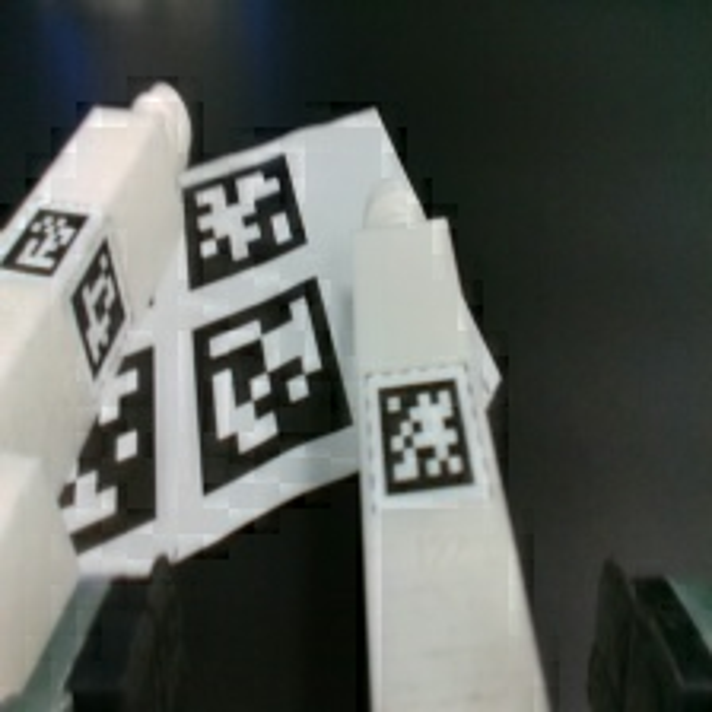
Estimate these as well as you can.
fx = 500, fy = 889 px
Measured in 3D, the distance from the spot at pixel (456, 440) to the spot at pixel (646, 217) is five inches.
From where the picture was taken, the spot at pixel (456, 440) is about five inches away.
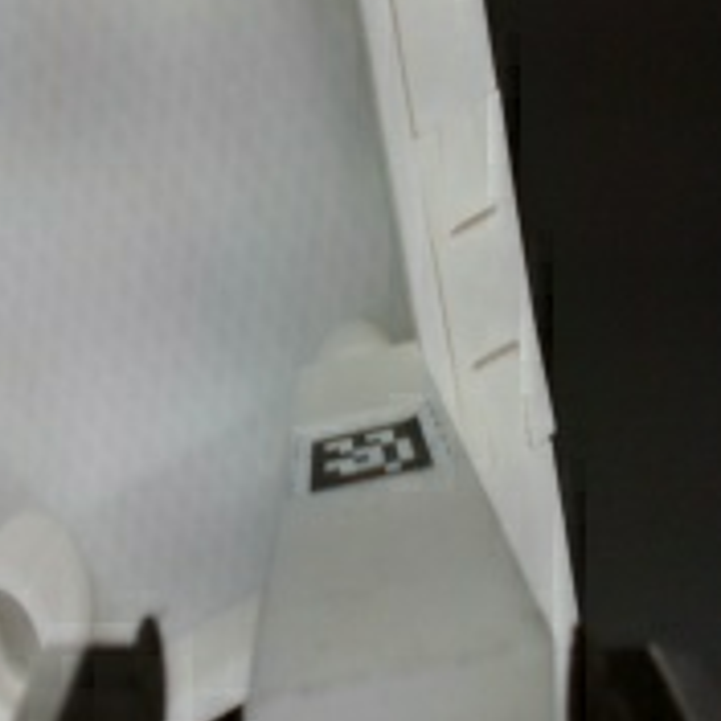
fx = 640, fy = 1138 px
Measured in 3D, the distance from the spot at pixel (436, 243) to the spot at pixel (698, 423) is four inches.
From where the picture was taken, the spot at pixel (698, 423) is about eight inches away.
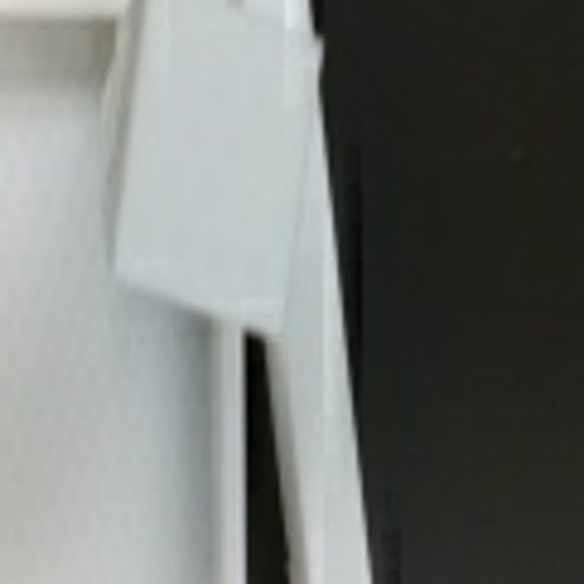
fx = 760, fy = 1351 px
Measured in 3D, the distance from the spot at pixel (224, 21) to the spot at pixel (571, 152) is eight inches.
From where the picture was taken, the spot at pixel (547, 354) is about twelve inches away.
